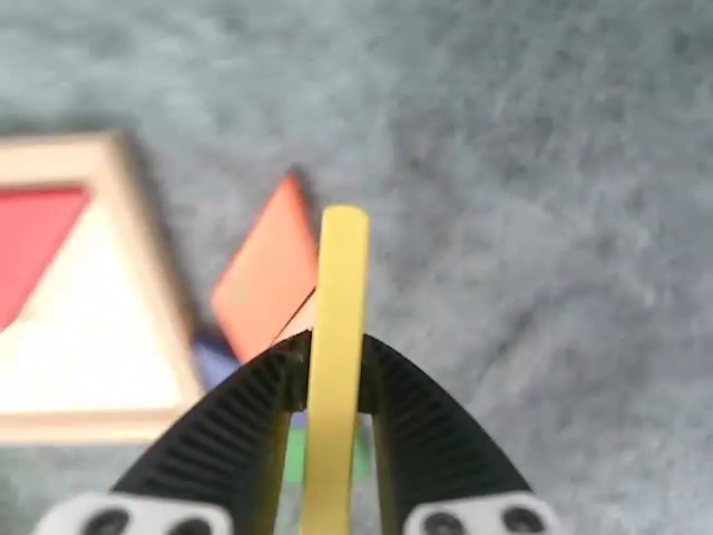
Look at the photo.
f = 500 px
Compare the spot at pixel x=189, y=327 with the spot at pixel x=206, y=163: which one is closer to the camera?
the spot at pixel x=206, y=163
Find the depth of the spot at pixel x=69, y=144. Round it. Write numbers in words.
fourteen centimetres
What depth does the camera see the spot at pixel x=248, y=365 at? Round it. Write numbers in words.
eleven centimetres
quick q: the spot at pixel x=577, y=437 farther from cam than the spot at pixel x=516, y=90? Answer yes or no.
yes
Estimate how far from the lens the spot at pixel x=372, y=346 is. Round it. Write numbers in words.
twelve centimetres
Distance of the spot at pixel x=516, y=90 relative to the spot at pixel x=206, y=163? Round it. Write numbers in words.
nine centimetres
Determine the distance from the spot at pixel x=372, y=346 to the spot at pixel x=69, y=144. Round it. Write numbers in words.
ten centimetres
